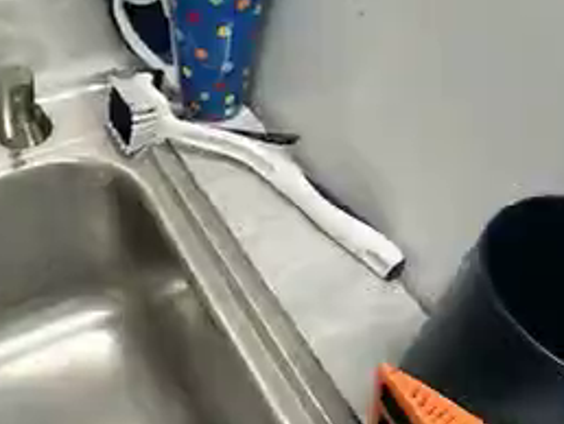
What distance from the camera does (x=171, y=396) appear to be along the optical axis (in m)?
0.498

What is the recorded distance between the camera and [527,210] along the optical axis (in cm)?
24.4

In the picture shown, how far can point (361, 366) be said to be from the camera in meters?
0.362

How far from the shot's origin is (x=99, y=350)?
532mm

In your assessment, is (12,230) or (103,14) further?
(103,14)

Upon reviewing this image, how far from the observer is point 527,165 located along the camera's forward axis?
0.307 metres

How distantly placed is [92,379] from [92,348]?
35mm

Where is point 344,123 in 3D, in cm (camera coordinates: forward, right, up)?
(42.6, 4.4, 6.6)

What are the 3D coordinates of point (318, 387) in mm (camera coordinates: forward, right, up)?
(346, 23, -116)

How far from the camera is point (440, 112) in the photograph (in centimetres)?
34.7

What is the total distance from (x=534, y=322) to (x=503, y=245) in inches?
2.38

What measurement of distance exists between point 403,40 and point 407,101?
0.037m

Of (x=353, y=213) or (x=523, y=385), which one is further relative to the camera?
(x=353, y=213)

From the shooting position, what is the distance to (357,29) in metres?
0.386

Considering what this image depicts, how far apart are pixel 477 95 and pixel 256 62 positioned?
0.242 metres

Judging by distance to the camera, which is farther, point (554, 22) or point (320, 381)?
point (320, 381)

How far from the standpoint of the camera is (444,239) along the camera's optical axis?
0.372 metres

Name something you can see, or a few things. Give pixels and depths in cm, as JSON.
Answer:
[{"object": "dark cup", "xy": [488, 372], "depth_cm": 22.0}, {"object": "sink", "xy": [121, 350], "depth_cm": 53.5}]
